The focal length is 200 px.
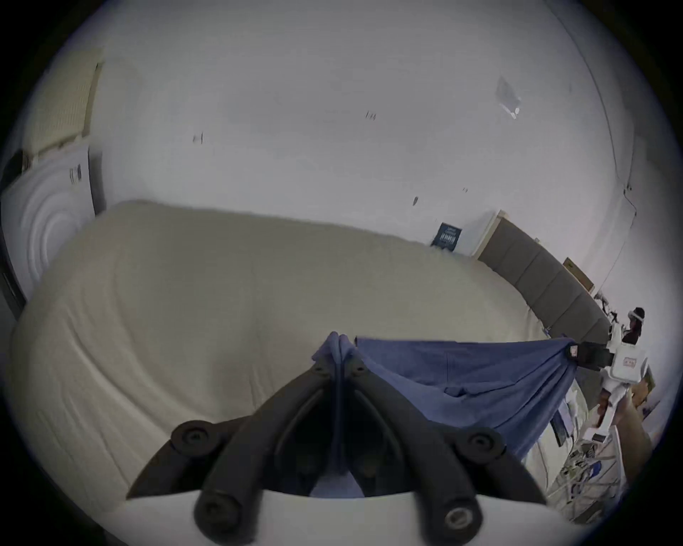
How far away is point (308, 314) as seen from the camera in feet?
1.33

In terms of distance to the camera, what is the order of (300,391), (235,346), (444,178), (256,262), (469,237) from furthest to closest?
(469,237) > (444,178) > (256,262) > (235,346) > (300,391)

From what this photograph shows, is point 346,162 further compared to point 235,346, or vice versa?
point 346,162

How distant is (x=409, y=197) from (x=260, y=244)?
0.68 meters

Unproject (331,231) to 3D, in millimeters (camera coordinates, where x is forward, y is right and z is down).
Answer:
(774, -42, -165)

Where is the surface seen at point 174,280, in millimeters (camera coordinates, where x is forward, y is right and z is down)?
(350, -373, 15)

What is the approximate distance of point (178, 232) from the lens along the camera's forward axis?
0.49 metres

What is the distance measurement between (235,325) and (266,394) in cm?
14.0

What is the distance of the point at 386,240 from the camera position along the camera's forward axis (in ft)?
2.81

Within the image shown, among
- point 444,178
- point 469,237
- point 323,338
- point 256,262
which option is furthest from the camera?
point 469,237

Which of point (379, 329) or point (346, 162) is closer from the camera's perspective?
point (379, 329)

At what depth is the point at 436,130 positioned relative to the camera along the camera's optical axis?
666 millimetres

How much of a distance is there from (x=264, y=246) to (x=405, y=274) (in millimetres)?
460

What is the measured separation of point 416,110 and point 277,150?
22.85 inches

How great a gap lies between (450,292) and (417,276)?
0.14 m

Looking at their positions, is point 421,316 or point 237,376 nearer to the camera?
point 237,376

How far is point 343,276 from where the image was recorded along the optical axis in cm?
54.8

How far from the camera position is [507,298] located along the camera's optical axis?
2.413 feet

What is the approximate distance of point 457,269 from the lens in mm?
846

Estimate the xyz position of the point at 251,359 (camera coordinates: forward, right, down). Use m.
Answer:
(0.292, -0.148, 0.140)

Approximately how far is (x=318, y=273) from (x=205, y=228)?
1.345ft

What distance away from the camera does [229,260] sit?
46.6cm

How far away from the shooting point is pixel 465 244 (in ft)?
3.58
